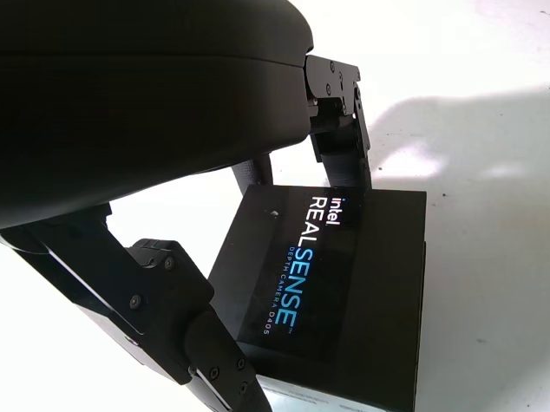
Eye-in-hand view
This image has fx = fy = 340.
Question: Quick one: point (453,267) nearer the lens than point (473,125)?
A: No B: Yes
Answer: B

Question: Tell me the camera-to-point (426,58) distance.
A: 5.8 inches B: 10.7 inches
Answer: B

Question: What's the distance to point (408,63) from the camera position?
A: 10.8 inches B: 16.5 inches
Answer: A

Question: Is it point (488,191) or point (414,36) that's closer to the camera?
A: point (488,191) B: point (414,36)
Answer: A

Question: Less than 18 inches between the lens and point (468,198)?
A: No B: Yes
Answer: B

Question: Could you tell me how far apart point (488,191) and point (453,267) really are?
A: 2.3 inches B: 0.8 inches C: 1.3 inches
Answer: A

